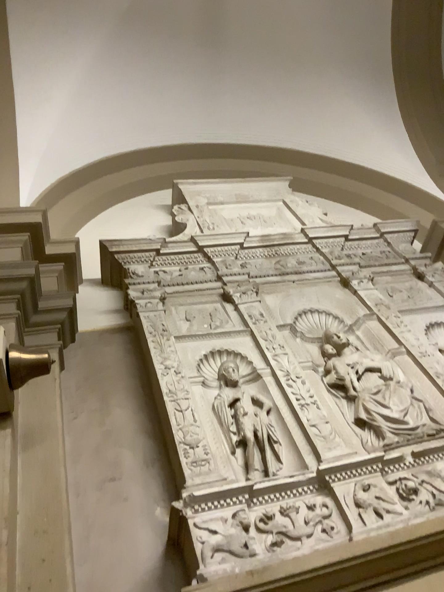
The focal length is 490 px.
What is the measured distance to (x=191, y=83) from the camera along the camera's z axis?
14.3 feet

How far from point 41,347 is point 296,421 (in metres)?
1.26

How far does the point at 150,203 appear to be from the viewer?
4.14 m

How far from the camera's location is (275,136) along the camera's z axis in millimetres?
4625

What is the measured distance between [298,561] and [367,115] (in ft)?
12.9

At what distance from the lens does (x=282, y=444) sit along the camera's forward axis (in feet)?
6.98

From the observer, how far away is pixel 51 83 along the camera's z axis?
3654mm

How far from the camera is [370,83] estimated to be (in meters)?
4.37

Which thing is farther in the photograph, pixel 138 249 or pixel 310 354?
pixel 138 249

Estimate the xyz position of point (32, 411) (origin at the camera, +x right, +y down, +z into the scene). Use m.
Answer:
(-0.79, 0.49, 2.06)

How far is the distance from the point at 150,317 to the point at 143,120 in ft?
7.48

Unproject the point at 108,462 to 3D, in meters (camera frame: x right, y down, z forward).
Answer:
(-0.49, 0.72, 2.12)

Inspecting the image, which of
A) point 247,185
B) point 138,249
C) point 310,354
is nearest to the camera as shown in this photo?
point 310,354

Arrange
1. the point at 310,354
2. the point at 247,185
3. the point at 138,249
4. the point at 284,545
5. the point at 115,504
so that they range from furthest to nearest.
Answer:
the point at 247,185
the point at 138,249
the point at 310,354
the point at 115,504
the point at 284,545

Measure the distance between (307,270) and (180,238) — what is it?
2.90ft

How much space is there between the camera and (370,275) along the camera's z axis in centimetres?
328

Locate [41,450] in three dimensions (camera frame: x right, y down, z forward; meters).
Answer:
(-0.71, 0.62, 1.95)

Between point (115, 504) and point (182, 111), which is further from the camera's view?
point (182, 111)

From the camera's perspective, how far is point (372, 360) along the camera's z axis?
8.44 feet

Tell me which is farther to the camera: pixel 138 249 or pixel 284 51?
pixel 284 51

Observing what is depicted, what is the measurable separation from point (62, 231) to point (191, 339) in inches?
59.5

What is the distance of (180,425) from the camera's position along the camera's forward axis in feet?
6.78

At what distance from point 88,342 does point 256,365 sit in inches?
37.4
